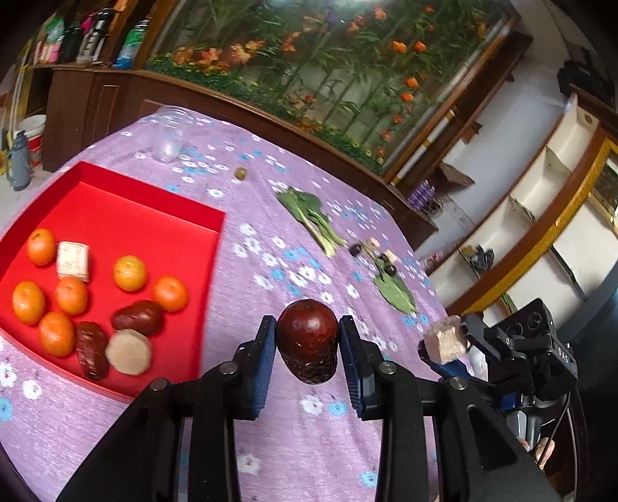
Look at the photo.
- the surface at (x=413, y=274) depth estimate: 23.3 inches
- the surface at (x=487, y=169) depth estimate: 54.6 inches
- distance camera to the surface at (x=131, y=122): 36.4 inches
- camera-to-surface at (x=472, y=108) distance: 45.8 inches
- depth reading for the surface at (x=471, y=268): 51.2 inches
